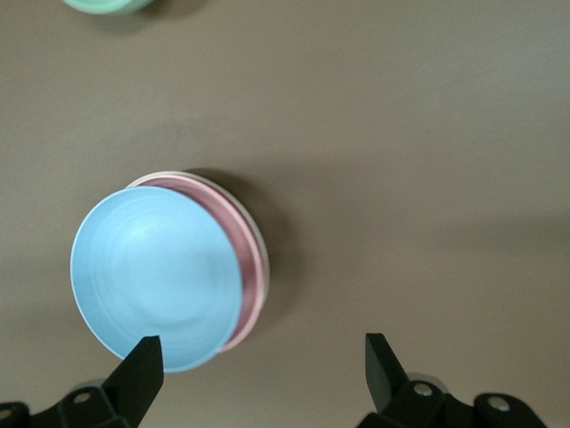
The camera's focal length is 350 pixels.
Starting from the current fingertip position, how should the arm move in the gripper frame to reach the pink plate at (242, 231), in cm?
left by 2.7 centimetres, up by 2.9 centimetres, forward by 14.4 centimetres
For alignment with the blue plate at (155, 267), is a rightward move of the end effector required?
no
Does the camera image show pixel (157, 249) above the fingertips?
yes
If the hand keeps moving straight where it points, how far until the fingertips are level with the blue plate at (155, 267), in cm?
17.3 centimetres
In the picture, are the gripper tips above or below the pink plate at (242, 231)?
below
